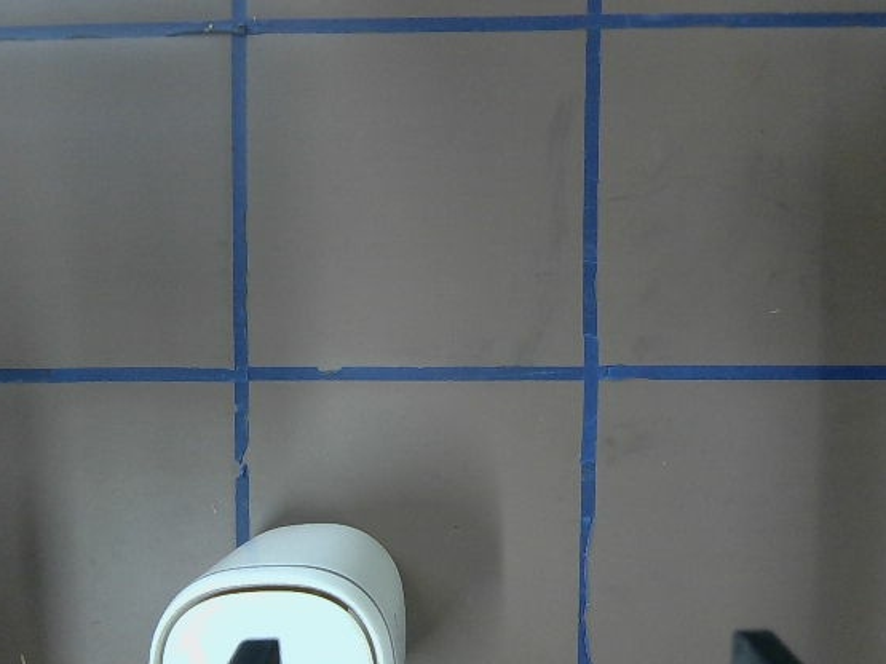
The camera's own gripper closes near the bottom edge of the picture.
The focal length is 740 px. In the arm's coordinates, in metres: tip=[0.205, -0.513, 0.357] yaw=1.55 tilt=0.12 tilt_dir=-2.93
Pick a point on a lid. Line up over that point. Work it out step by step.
Lid: at (328, 663)
Where the gripper would land: (480, 467)
Offset right in the image ≈ -0.084 m
Offset up in the image ≈ -0.087 m
Image right, in the arm's axes = (cos(yaw), sin(yaw)) = (cos(1.55), sin(1.55)) = (0.021, 1.000)
Image up, in the arm's axes = (-sin(yaw), cos(yaw)) = (-1.000, 0.021)
Move = offset right × image right + offset up × image up = -0.084 × (0.021, 1.000) + (-0.087) × (-1.000, 0.021) = (0.085, -0.086) m
New position = tip + move = (0.205, -0.513) + (0.085, -0.086) = (0.290, -0.599) m
Length of the move = √(0.085² + (-0.086)²) = 0.121 m
Lined up before moving (within 0.02 m)? 0.121 ≥ 0.02, so no
